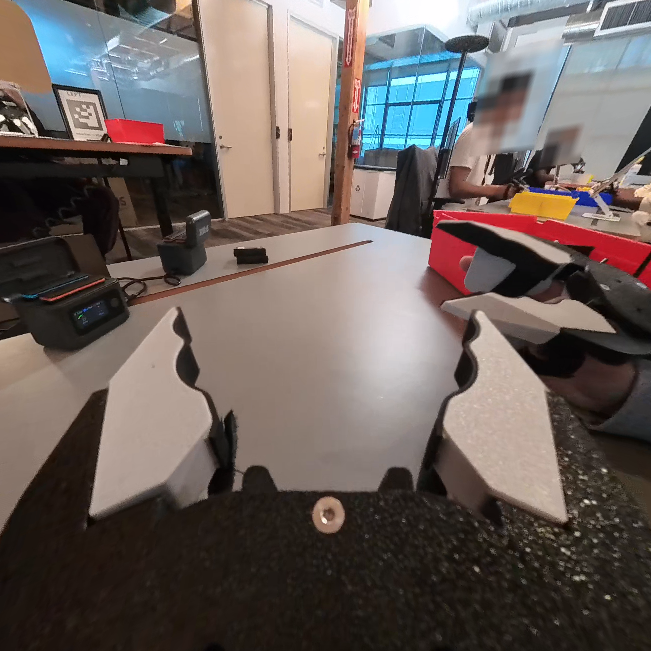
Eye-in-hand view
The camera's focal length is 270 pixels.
Need depth of pixel (299,157) from the camera.
4.46 m
What is the distance between the camera and pixel (622,19)?
3.79 m
Need depth of pixel (273,156) from the camera.
4.15 m
Guess how far pixel (496,30) is from the lens.
4.30 m
Please determine how far apart pixel (622,19) and pixel (512,246) are.
6.79 m
Please tell me whether pixel (298,152) or pixel (512,246) is farther from the camera.
pixel (298,152)
Distance of pixel (394,622) from the lens?
0.04 m
